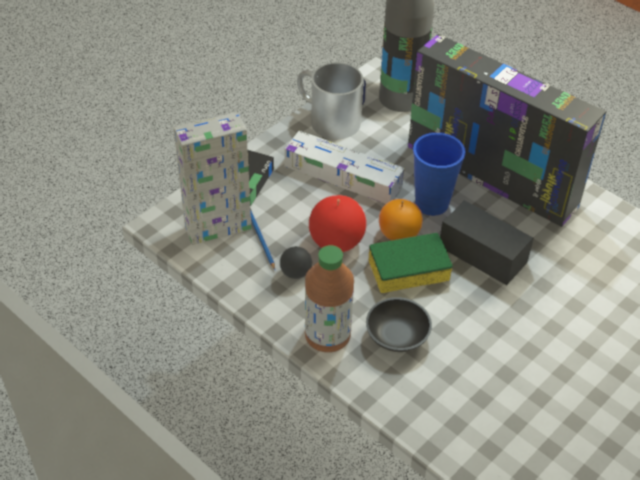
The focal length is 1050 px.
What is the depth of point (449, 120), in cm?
157.5
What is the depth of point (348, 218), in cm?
146.5
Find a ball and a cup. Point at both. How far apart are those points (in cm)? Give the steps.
Ball: pixel (295, 262), depth: about 144.8 cm
Cup: pixel (436, 178), depth: about 150.1 cm
Gap across the image: about 23.4 cm
Depth gap = 150.1 - 144.8 = 5.3 cm
Distance = sqrt(gap across the image^2 + depth gap^2) = sqrt(23.4^2 + 5.3^2) = 24.0 cm
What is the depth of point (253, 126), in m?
2.73
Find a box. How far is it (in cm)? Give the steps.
Pixel: (344, 167)
Edge pixels: (286, 147), (400, 187)
Apparent span = sqrt((400 - 286)^2 + (187 - 147)^2) = 121 px
Real span: about 18.7 cm
Depth = focal length * real span / apparent span = 1050 * 18.7 / 121 = 162.3 cm
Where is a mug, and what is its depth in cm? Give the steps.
Pixel: (332, 107)
Edge pixels: (330, 63), (330, 138)
Apparent span = 138 - 63 = 75 px
Real span: about 11.9 cm
Depth = focal length * real span / apparent span = 1050 * 11.9 / 75 = 166.6 cm
